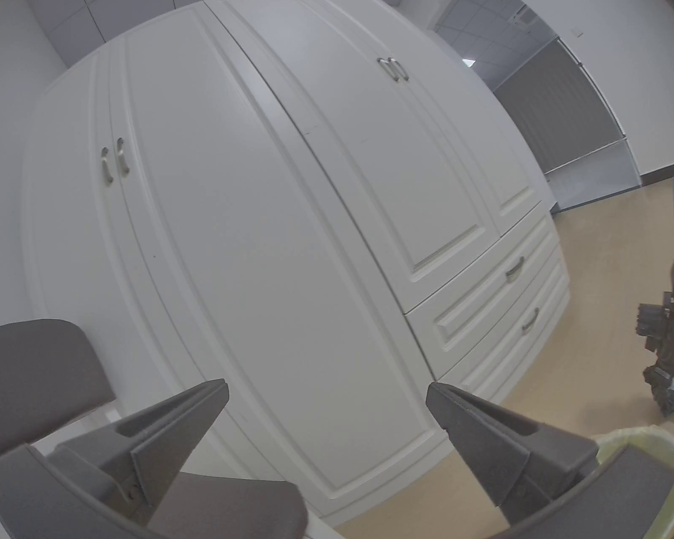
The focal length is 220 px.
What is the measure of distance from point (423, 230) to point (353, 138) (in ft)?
0.860

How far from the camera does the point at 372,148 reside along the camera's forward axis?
469 millimetres

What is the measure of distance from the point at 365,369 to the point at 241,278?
0.295 m

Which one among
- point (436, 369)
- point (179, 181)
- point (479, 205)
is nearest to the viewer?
point (179, 181)

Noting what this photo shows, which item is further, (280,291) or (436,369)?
(436,369)

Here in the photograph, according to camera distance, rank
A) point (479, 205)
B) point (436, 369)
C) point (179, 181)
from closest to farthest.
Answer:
point (179, 181) → point (436, 369) → point (479, 205)

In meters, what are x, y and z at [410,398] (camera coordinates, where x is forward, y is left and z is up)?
(0.424, -0.163, -0.281)

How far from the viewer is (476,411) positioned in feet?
0.196

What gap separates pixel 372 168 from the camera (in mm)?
461

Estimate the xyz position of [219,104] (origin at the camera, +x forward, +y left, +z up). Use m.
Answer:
(0.391, 0.264, 0.384)

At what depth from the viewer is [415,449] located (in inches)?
16.30

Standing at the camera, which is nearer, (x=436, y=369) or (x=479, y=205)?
(x=436, y=369)

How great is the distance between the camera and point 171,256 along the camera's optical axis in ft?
1.118

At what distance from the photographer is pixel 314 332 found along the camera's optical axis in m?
0.392

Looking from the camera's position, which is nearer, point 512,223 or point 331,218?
point 331,218

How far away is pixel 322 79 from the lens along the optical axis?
0.463 m

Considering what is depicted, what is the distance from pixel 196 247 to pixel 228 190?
0.126m

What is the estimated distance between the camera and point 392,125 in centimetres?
49.4

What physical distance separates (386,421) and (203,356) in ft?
1.296

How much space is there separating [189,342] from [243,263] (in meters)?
0.178

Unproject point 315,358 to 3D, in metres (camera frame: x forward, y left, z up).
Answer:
(0.386, 0.039, -0.165)

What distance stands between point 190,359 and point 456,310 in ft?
1.874

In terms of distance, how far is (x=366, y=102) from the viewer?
48.5cm
